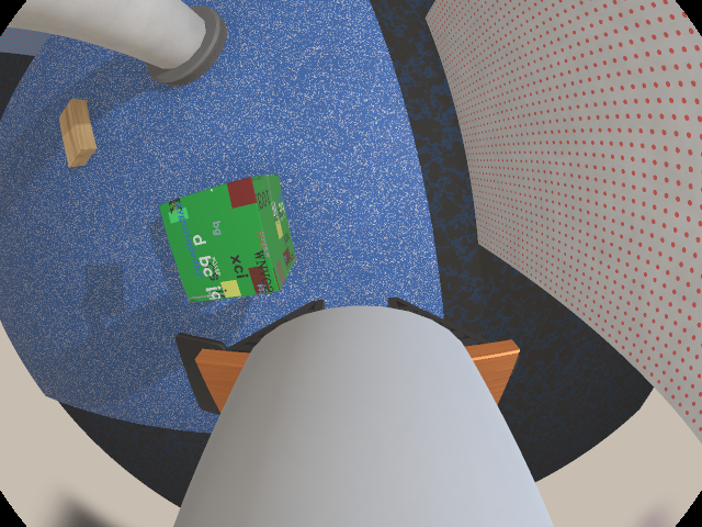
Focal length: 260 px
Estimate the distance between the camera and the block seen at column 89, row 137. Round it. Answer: approx. 17 centimetres
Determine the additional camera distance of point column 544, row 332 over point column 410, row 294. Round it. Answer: approx. 79 centimetres
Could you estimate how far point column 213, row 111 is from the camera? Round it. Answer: approx. 19 centimetres
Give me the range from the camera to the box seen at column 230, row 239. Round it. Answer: approx. 16 centimetres
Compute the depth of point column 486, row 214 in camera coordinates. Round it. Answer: approx. 75 centimetres
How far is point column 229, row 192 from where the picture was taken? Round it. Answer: approx. 15 centimetres
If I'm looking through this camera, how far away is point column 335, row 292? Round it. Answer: approx. 26 centimetres
